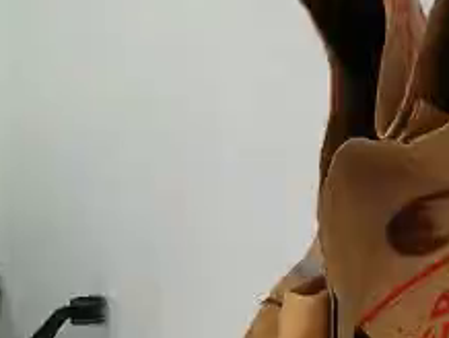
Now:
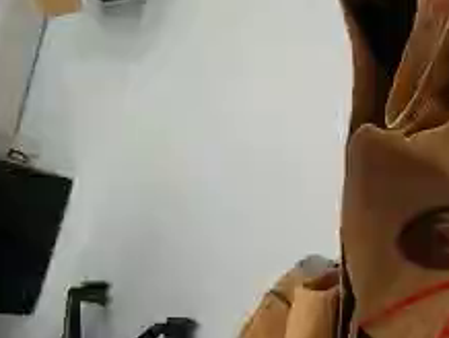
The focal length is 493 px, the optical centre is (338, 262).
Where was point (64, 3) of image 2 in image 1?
out of view
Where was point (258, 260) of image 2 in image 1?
[159, 218]
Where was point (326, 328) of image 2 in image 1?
moved
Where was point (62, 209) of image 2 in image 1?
out of view
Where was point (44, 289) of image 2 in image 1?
out of view
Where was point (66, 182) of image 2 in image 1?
out of view
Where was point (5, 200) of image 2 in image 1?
out of view
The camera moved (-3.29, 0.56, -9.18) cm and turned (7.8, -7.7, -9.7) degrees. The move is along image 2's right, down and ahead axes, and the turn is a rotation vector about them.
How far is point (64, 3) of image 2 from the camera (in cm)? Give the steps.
In image 1: out of view, so can't triangulate
Depth by eye ≈ 137.1 cm
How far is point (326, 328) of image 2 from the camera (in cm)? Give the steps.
In image 1: it moved, so can't triangulate
Depth by eye ≈ 14.8 cm
